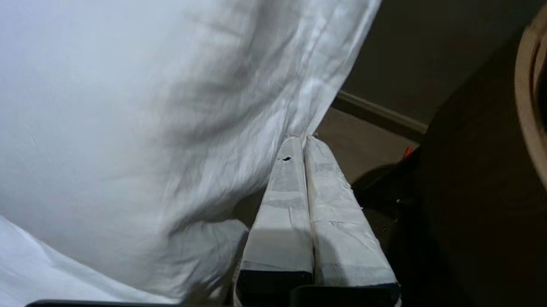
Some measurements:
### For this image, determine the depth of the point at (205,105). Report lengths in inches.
6.6 in

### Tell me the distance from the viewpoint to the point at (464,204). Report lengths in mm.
286 mm

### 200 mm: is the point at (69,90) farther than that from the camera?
No

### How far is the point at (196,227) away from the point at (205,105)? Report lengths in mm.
79 mm

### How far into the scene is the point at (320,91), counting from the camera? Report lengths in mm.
254 mm

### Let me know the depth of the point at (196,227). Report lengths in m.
0.191 m

